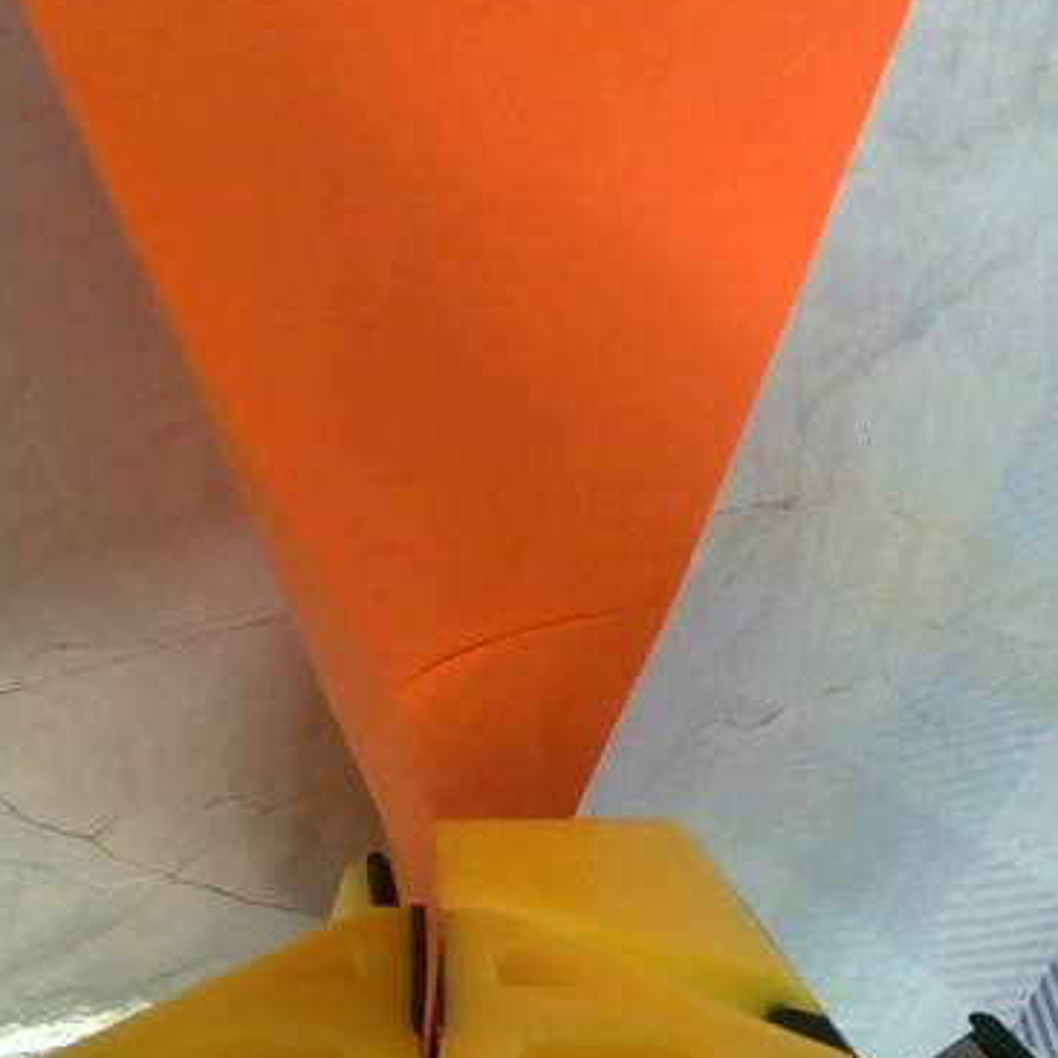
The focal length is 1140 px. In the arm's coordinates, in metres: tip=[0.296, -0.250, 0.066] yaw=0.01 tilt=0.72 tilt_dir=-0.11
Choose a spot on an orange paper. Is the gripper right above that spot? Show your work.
Orange paper: at (472, 131)
Going straight down, the gripper lands at: (136, 697)
Gap right in the picture ≈ 0.042 m
Gap up in the picture ≈ 0.055 m
Picture right, in the arm's axes = (cos(yaw), sin(yaw)) = (cos(0.01), sin(0.01)) = (1.000, 0.010)
Picture up, in the arm's axes = (-sin(yaw), cos(yaw)) = (-0.010, 1.000)
Move = gap right × picture right + gap up × picture up = 0.042 × (1.000, 0.010) + 0.055 × (-0.010, 1.000) = (0.041, 0.055) m
New position = tip + move = (0.296, -0.250) + (0.041, 0.055) = (0.337, -0.195) m
Length of the move = √(0.041² + 0.055²) = 0.069 m
Lined up (within 0.02 m)? 0.069 ≥ 0.02, so no
